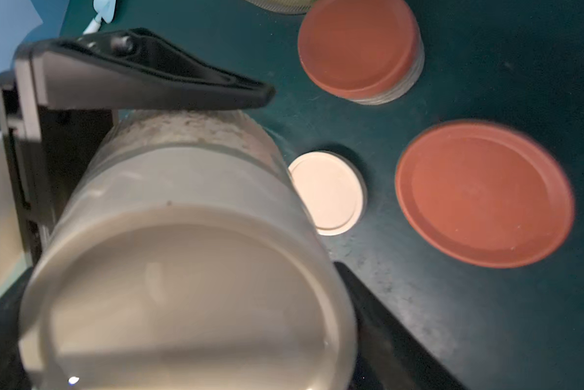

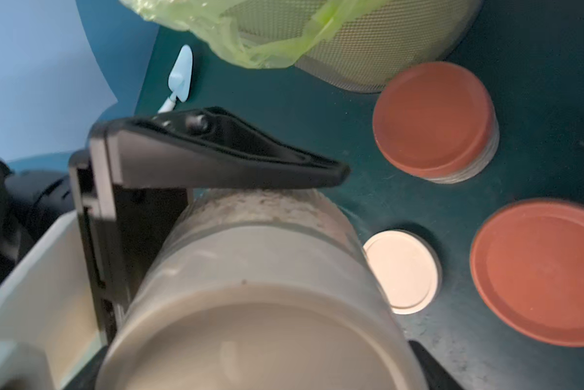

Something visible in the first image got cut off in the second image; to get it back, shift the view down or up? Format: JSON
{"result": "down"}
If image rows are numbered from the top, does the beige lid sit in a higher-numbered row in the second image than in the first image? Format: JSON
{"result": "yes"}
